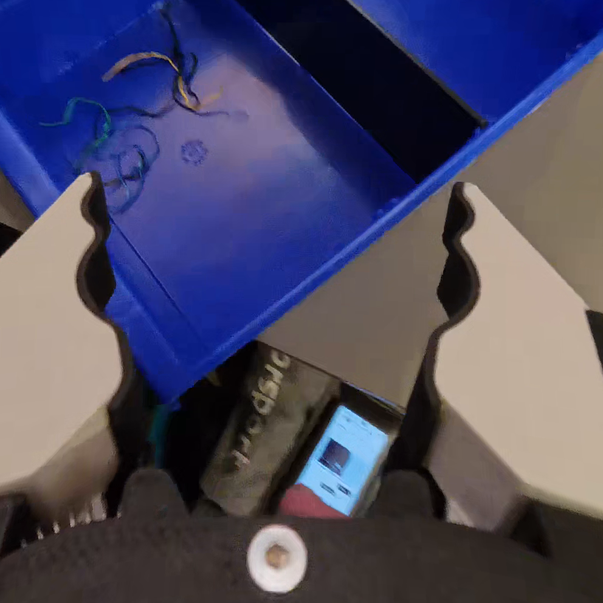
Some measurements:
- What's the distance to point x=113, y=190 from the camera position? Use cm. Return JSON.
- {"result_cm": 24.4}
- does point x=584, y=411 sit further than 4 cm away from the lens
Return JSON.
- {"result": true}
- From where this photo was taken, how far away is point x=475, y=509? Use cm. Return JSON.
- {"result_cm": 7.5}
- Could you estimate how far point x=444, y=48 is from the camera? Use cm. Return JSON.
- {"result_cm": 25.3}
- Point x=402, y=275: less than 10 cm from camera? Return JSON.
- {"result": false}
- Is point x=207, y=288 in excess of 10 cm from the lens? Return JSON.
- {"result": true}
